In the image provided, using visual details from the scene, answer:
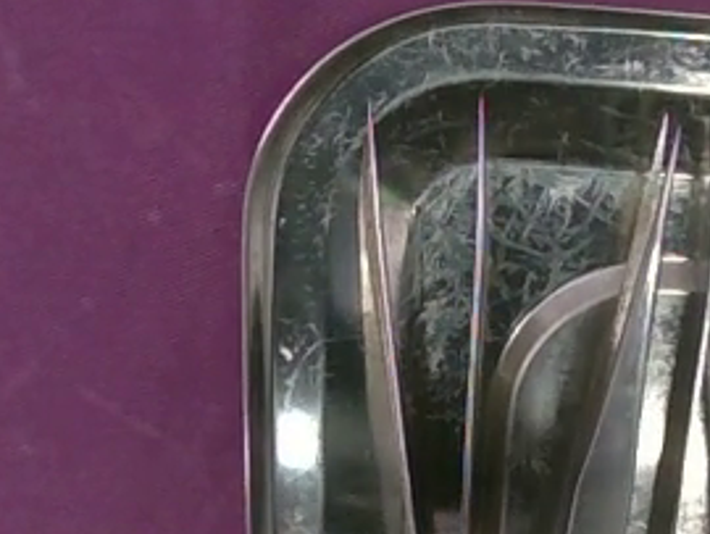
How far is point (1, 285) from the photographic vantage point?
166mm

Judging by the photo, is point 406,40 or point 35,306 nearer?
point 406,40

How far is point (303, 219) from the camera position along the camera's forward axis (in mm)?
153

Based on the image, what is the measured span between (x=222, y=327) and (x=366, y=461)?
0.100 ft

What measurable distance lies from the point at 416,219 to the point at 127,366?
0.051m

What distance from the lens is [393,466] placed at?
162mm

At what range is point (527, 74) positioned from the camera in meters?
0.145

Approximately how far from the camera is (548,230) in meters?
0.151

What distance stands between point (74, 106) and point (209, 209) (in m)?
0.023

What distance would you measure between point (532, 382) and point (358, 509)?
35mm

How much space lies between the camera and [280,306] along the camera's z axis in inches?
6.16

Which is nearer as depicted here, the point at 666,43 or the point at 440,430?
the point at 666,43

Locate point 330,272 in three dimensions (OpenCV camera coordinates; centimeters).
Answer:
(-0.3, 0.1, 15.5)

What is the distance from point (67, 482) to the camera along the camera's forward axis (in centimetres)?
17.2

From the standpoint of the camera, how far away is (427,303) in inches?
6.13

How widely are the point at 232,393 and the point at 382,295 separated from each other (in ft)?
0.095

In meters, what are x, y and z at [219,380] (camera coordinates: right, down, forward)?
(-0.020, 0.018, 0.164)

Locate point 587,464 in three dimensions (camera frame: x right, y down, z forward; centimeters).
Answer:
(3.7, 3.1, 15.7)

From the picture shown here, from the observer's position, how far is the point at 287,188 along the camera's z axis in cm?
15.2

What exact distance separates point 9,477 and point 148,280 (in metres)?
0.042

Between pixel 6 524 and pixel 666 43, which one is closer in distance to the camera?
pixel 666 43
